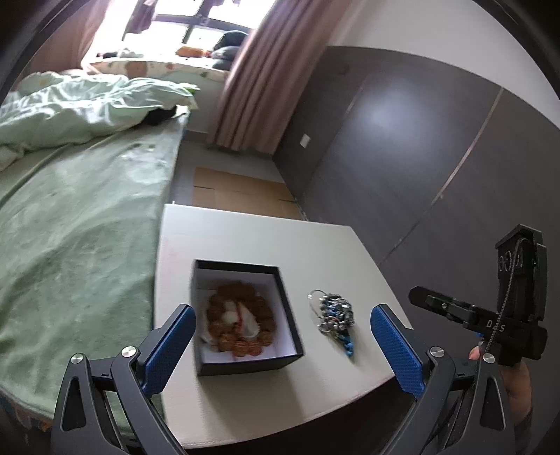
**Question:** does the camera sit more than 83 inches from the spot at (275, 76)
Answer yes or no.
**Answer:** no

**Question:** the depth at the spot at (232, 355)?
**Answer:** 8.4 inches

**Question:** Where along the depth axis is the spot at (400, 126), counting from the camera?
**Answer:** 29.2 inches

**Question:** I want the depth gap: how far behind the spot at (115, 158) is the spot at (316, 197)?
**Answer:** 35.4 inches

